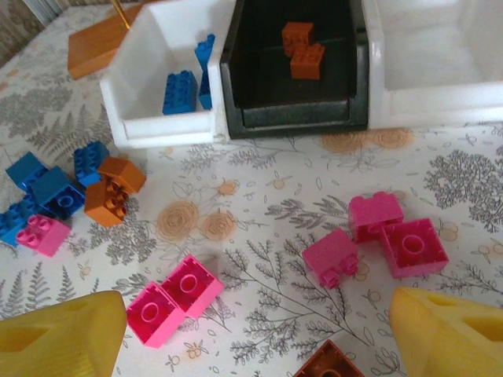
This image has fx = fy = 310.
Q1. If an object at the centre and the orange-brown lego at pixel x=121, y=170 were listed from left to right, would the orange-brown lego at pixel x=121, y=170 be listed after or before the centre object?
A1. before

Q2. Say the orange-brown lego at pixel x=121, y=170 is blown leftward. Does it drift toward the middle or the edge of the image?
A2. the edge

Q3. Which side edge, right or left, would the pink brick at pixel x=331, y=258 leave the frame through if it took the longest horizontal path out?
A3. left

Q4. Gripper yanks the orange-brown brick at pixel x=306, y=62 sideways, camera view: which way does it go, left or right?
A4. left

